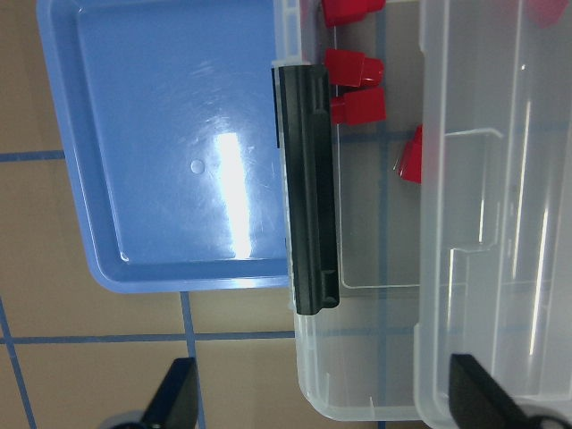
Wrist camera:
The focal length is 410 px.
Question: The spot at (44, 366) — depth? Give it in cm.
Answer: 54.8 cm

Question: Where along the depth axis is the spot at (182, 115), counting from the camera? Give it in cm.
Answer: 44.6 cm

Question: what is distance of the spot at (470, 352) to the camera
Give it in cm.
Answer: 50.3 cm

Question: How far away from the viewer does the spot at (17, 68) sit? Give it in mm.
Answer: 440 mm

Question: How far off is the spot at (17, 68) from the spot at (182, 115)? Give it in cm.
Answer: 18.2 cm

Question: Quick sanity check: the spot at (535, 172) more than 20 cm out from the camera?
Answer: yep

